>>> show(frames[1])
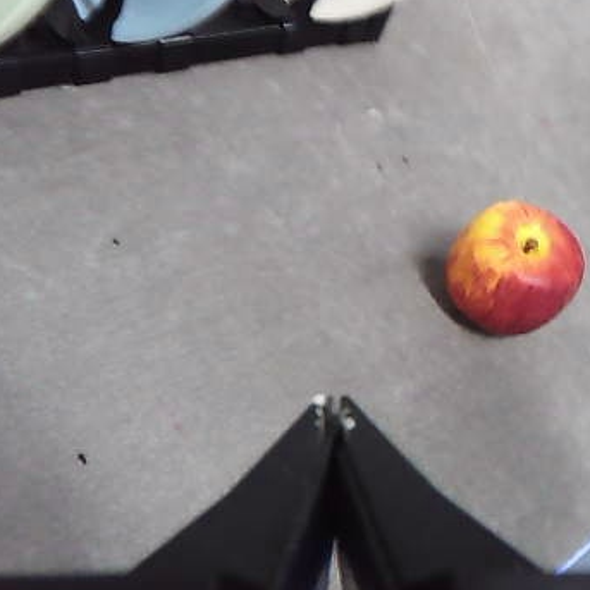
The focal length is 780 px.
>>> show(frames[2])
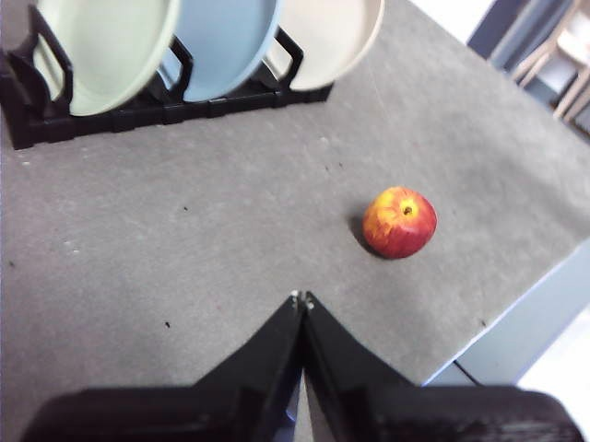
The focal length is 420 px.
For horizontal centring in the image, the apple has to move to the left.
